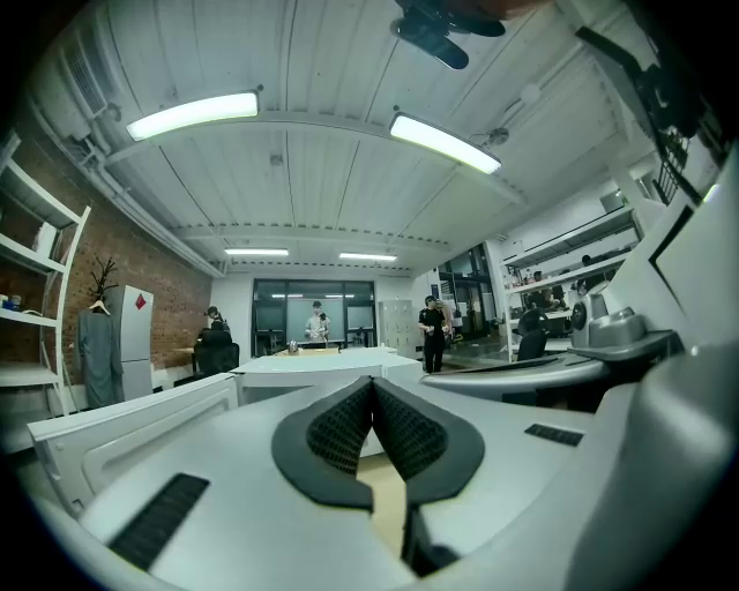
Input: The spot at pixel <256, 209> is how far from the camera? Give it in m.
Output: 2.2 m from the camera.
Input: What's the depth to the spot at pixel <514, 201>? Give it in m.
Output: About 1.9 m.
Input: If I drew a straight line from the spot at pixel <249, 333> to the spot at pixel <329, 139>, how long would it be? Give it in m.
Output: Straight line: 4.5 m.
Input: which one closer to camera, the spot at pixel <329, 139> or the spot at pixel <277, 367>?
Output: The spot at pixel <277, 367> is nearer.
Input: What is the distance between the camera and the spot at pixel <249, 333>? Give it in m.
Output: That's 3.9 m.
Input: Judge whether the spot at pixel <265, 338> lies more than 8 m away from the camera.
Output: no
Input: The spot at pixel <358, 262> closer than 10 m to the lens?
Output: yes
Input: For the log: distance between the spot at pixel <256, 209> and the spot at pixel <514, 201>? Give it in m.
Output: Best guess: 3.8 m.
